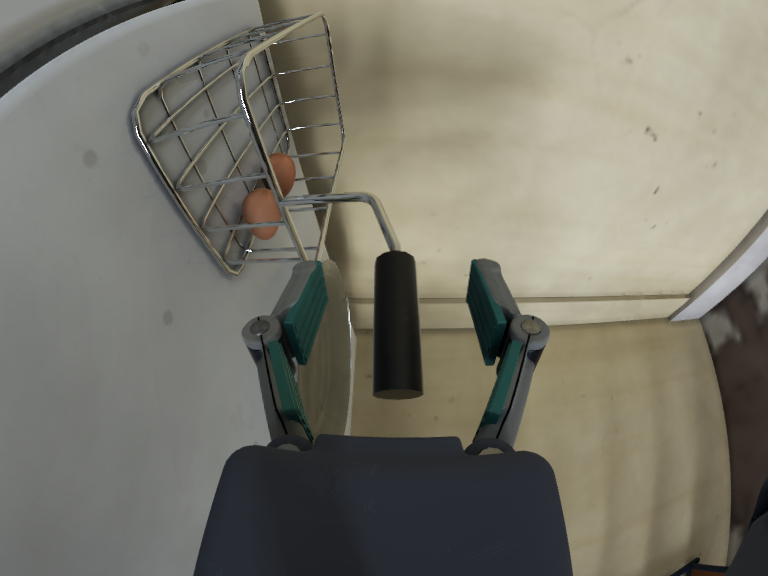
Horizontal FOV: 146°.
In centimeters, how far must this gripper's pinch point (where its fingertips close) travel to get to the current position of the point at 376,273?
1.8

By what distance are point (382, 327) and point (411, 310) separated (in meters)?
0.015

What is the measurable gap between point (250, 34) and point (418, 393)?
1.091ft

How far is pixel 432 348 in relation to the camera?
1254mm

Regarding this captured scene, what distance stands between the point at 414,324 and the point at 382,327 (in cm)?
1.4

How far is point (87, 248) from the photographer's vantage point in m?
0.109

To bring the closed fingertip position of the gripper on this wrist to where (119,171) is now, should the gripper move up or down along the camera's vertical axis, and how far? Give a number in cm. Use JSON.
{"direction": "up", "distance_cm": 7.4}

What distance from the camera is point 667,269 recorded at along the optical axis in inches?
35.04

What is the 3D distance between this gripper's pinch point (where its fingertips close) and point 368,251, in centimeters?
78.5

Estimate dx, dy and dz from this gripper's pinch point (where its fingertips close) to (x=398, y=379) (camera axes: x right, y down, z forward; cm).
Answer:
(0.0, 3.4, -2.1)

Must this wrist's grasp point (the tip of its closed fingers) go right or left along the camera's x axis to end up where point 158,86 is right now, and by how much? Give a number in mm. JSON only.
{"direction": "left", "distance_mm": 163}

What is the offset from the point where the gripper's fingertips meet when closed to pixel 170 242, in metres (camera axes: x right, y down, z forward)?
(-0.166, -0.036, 0.049)

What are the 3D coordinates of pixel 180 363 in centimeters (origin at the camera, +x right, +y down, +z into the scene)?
(-16.0, 5.9, 19.4)

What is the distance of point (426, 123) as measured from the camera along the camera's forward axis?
1.796ft

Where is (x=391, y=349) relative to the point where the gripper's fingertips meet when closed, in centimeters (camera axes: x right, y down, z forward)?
(-0.2, 2.3, -1.4)

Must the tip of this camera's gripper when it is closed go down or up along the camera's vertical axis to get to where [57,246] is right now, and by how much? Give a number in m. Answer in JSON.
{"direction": "up", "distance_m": 0.023}

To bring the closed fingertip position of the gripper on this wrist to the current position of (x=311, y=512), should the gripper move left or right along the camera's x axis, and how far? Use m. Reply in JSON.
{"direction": "left", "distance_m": 0.018}

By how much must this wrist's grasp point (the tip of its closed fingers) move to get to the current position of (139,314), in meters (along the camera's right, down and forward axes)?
(-0.168, 0.016, 0.017)

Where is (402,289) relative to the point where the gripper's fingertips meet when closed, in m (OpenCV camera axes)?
(0.003, -0.001, 0.002)

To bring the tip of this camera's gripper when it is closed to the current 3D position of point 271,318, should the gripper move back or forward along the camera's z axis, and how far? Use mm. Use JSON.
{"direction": "back", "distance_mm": 32}
